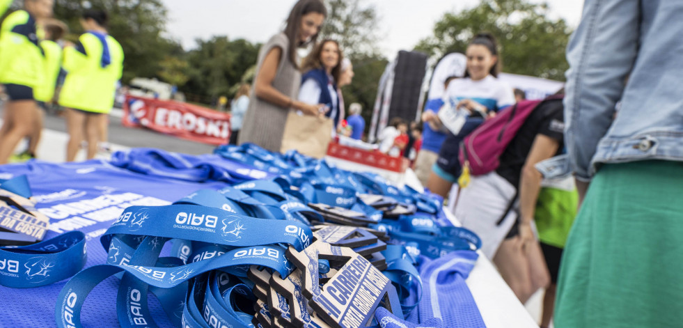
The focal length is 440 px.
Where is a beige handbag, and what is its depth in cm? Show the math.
Pixel: (307, 134)
Edges: (285, 132), (331, 137)
Size in pixels = √((331 − 285)² + (137 − 132)²) = 46 px
Real size ≈ 24.6 cm
Distance = focal length × real size / size in pixels = 440 × 24.6 / 46 = 235.3 cm
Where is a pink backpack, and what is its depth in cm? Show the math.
Pixel: (495, 137)
Edges: (463, 168), (562, 95)
Size in pixels = √((562 − 463)² + (168 − 95)²) = 123 px
Real size ≈ 57.6 cm
Distance = focal length × real size / size in pixels = 440 × 57.6 / 123 = 206.0 cm
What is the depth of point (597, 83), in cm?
118.4
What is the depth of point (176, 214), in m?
0.906
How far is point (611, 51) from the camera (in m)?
1.158
